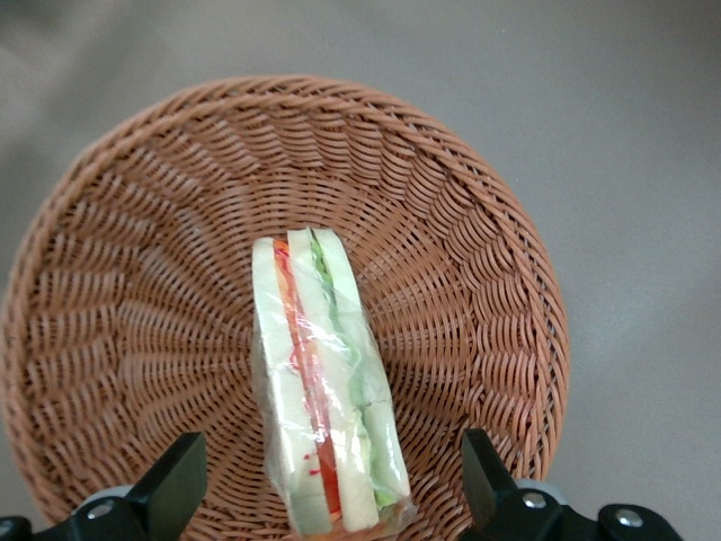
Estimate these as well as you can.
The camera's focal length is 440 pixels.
### Q: lateral offset of the round brown wicker basket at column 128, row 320 from the end effector's fingertips. Report lengths in centimetres. Number only. Positive means left.
+13.3

### After going 5 cm forward, am I still short of the round brown wicker basket? Reply YES or NO.
YES

### In the image from the wrist camera, what shift lines the gripper up on the sandwich (centimetres)? Number only. Use signs: + is left and up.
(-0.2, -2.1)

### in gripper frame, up/down to the round brown wicker basket (centimetres)? Number only. Count up as positive.
+0.7

